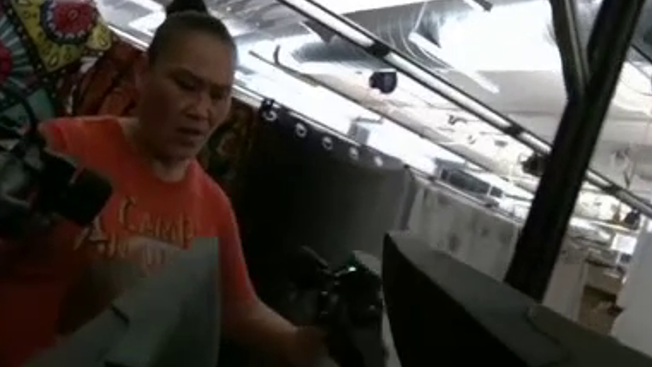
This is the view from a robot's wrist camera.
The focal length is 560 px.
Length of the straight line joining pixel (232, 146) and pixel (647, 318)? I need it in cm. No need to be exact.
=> 471
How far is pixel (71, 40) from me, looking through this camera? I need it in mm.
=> 1767
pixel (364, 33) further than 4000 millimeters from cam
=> no
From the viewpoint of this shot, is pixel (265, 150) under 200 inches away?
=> yes
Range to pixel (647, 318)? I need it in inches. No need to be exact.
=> 215
